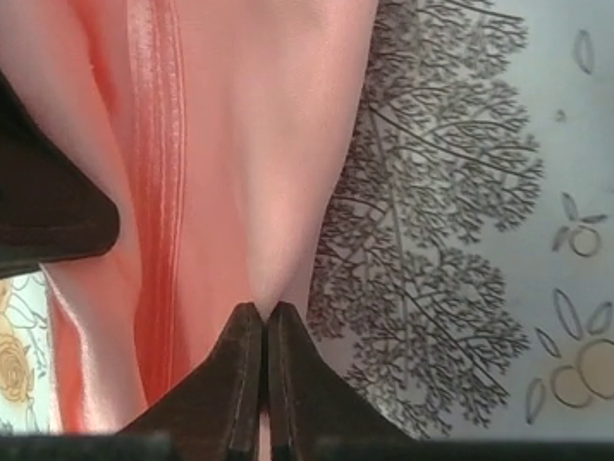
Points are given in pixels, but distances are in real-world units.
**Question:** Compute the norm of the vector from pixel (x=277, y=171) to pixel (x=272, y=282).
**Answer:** ~1.0 inches

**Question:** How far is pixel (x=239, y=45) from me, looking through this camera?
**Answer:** ~6.1 inches

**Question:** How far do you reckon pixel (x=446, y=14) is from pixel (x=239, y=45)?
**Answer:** ~1.8 inches

